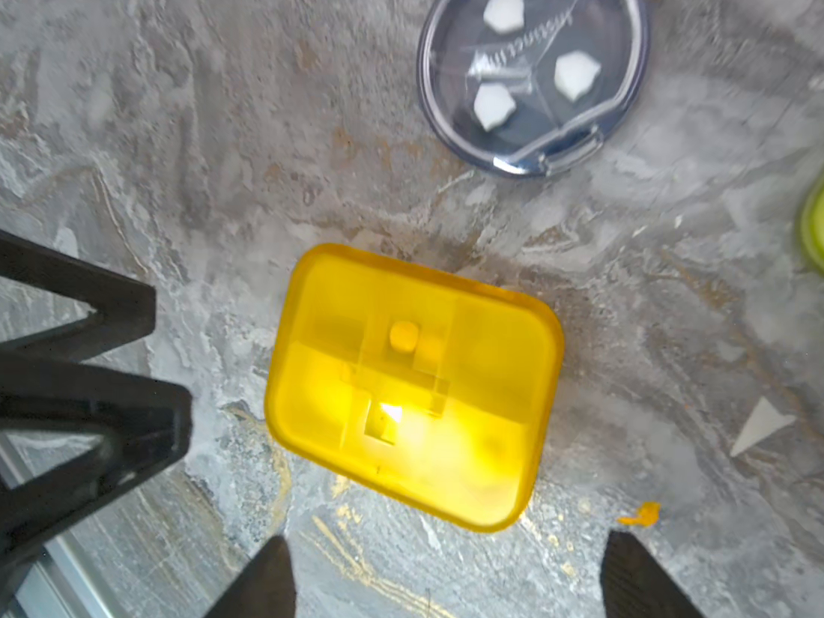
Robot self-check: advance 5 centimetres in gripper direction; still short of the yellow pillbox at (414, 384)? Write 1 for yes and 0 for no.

1

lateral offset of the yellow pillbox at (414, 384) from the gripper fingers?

Left: 1.4 centimetres.

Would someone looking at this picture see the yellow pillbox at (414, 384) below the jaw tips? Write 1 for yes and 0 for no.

0.

